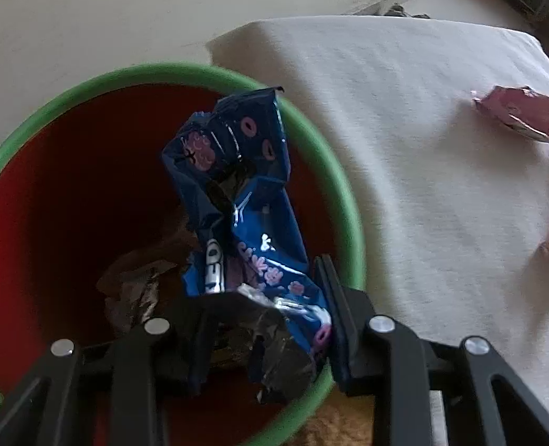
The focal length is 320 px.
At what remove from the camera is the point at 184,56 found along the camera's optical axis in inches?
19.78

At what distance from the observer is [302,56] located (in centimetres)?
24.0

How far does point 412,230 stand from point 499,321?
0.100 m

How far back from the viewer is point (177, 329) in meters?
0.083

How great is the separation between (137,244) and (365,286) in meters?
0.258

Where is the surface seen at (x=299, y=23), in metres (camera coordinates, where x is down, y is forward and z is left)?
(-0.184, 0.258, -0.024)

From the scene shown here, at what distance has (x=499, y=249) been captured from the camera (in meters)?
0.205

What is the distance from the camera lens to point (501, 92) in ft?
0.716

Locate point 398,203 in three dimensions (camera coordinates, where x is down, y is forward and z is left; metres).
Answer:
(-0.012, 0.204, -0.083)

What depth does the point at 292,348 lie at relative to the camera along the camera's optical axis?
0.081m

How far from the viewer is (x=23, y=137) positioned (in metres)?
0.156

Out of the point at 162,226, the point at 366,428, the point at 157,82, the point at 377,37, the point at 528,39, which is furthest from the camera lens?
the point at 528,39

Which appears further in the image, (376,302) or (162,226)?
(162,226)

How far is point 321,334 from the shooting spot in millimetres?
83

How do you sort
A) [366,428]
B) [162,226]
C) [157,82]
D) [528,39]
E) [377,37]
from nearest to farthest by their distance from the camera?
[366,428]
[157,82]
[377,37]
[162,226]
[528,39]

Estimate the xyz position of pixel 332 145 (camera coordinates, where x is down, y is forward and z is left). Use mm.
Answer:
(-52, 211, -40)

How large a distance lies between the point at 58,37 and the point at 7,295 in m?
0.316

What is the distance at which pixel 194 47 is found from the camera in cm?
50.0

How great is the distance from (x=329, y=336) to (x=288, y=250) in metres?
0.034

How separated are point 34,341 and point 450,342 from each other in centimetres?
28.5

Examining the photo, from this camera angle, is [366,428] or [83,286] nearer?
[366,428]

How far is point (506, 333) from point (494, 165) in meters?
0.145

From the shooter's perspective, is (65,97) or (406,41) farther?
(406,41)
